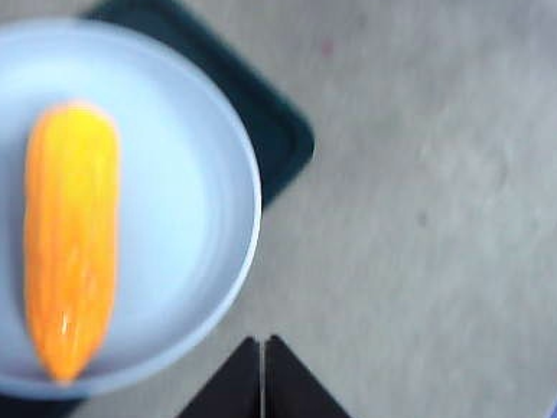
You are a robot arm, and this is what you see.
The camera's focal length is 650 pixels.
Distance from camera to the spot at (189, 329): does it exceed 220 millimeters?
Yes

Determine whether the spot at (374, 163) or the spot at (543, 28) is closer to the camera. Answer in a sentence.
Between the spot at (374, 163) and the spot at (543, 28), the one more in the foreground is the spot at (374, 163).

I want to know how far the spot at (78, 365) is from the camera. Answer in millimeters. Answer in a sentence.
In camera coordinates, the spot at (78, 365) has a depth of 310 millimeters.

